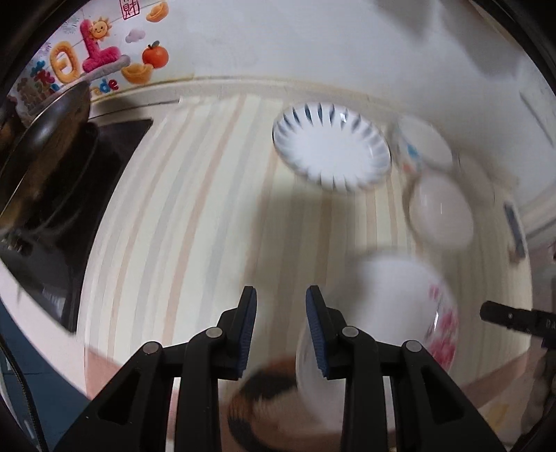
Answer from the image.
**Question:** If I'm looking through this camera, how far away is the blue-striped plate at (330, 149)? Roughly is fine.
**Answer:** roughly 32 cm

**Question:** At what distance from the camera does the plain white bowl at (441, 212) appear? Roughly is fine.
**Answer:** roughly 28 cm

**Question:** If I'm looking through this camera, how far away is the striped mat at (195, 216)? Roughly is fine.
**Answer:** roughly 27 cm

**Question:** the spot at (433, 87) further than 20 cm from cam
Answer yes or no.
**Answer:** yes

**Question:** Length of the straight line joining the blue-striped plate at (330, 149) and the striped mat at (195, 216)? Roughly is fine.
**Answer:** roughly 23 cm

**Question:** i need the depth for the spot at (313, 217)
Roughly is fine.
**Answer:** roughly 28 cm

